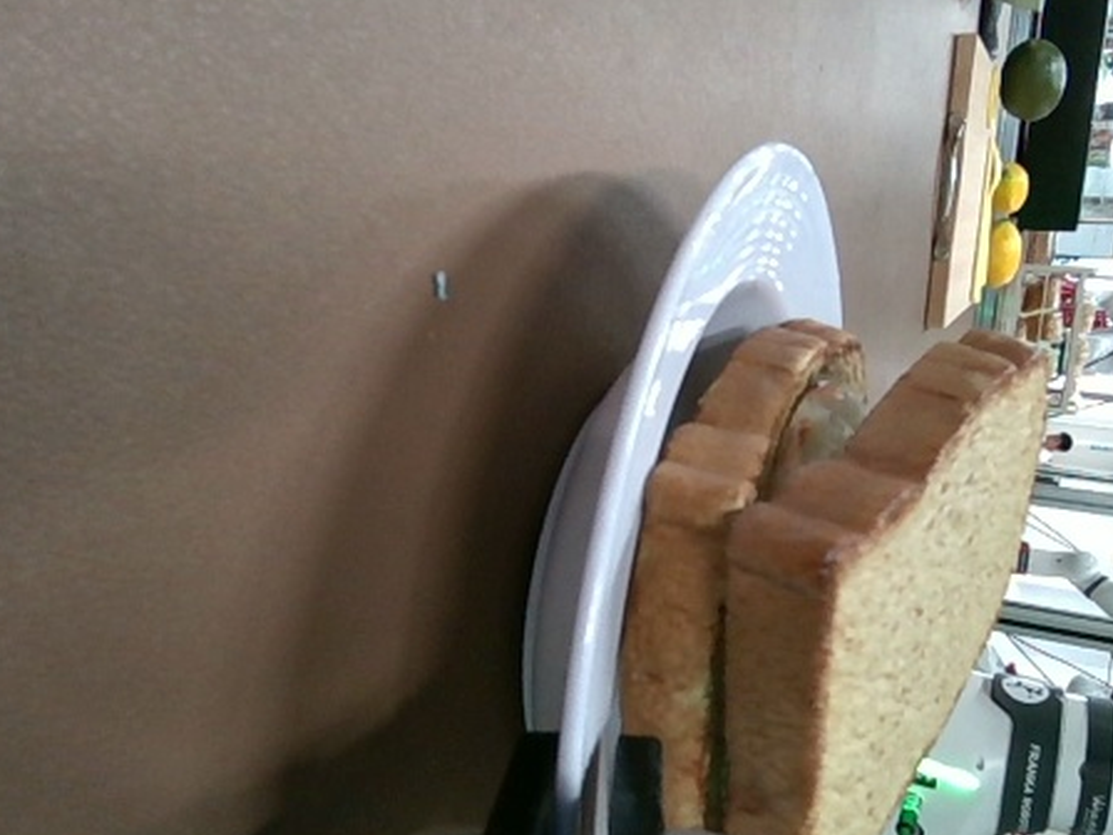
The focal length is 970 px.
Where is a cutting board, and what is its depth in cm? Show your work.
Location: (967, 140)
Opposite edges: (952, 321), (978, 36)
Span in the image = sqrt((978 - 952)**2 + (321 - 36)**2) = 286 px
Actual span ~ 24.2 cm
Distance from the camera = focal length * actual span / span in the image = 970 * 24.2 / 286 = 82.1 cm
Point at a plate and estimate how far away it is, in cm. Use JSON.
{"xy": [756, 262], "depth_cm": 21.2}
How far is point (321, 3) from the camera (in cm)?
12.4
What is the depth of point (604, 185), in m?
0.207
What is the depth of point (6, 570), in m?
0.094
